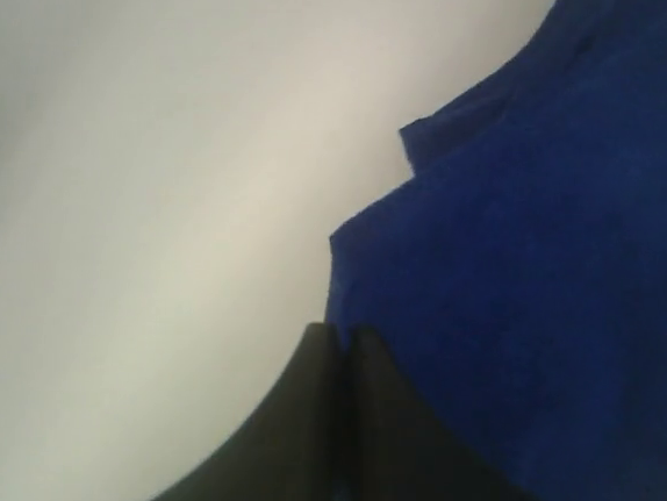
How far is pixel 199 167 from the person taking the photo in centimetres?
26.9

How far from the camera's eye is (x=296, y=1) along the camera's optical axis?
0.256m

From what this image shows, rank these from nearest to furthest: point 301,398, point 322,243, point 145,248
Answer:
point 301,398
point 322,243
point 145,248

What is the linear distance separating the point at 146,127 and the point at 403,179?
13.4 centimetres

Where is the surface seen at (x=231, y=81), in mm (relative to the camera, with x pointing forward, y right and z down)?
(266, -48, -79)

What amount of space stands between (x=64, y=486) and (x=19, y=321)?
0.276 ft

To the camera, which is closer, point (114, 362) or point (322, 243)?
point (322, 243)

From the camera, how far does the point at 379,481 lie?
6.7 centimetres

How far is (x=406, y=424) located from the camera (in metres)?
0.081

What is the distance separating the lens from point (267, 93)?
0.848ft

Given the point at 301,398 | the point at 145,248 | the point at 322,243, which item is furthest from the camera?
the point at 145,248

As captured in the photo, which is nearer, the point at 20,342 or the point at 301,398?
the point at 301,398

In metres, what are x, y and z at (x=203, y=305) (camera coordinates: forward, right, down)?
(0.262, -0.059, 0.025)

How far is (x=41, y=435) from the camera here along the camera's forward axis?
289 mm

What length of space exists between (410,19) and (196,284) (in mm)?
150

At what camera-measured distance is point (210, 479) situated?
0.067 metres

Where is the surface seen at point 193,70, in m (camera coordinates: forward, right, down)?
(0.274, -0.068, -0.087)

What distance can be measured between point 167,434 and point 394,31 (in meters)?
0.203

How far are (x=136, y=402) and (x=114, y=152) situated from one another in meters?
0.121

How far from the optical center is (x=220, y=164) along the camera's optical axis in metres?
0.265

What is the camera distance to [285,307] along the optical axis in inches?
9.77

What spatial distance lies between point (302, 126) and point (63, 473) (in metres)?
0.200
